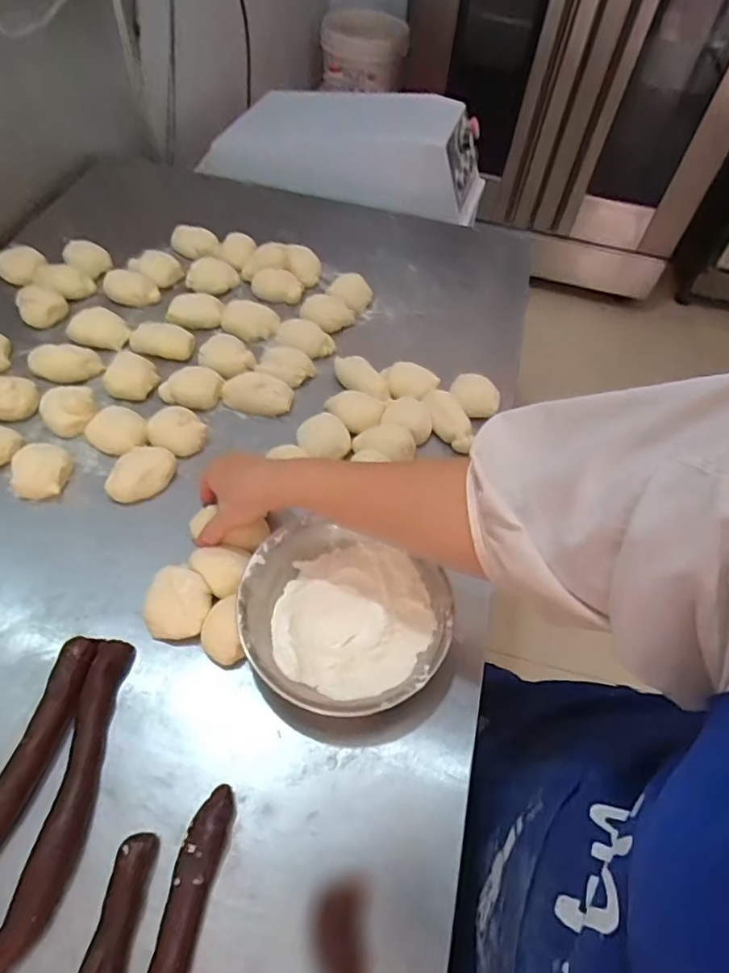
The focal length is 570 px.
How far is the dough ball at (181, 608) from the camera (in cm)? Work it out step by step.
Edge pixels: (177, 565), (177, 642)
Actual span ≈ 7.3 cm
Apparent span = 642 - 565 = 77 px
Distance = focal length * actual span / apparent span = 570 * 7.3 / 77 = 54.0 cm
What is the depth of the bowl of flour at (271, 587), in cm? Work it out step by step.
Edge pixels: (237, 617), (455, 617)
Actual span ≈ 20.2 cm
Apparent span = 455 - 237 = 218 px
Distance = focal length * actual span / apparent span = 570 * 20.2 / 218 = 52.8 cm
